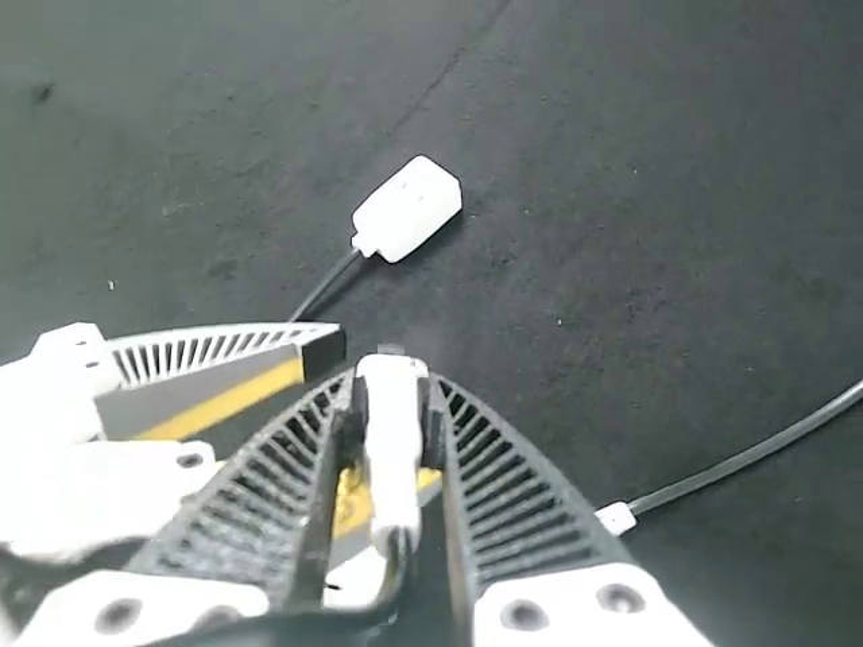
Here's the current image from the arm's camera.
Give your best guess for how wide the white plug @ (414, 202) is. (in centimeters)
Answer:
That'd be about 3.2 centimeters.
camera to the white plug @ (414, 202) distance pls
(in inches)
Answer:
11.3 inches from the camera.
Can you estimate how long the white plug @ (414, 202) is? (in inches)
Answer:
I make the white plug @ (414, 202) about 2.2 inches.
